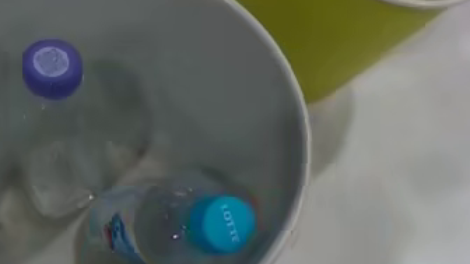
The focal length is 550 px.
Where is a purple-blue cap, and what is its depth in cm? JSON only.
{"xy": [52, 67], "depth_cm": 28.6}
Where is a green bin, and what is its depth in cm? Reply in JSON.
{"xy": [325, 17], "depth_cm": 40.6}
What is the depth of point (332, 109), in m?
0.60
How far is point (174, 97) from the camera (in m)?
0.41
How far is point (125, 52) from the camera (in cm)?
37.3
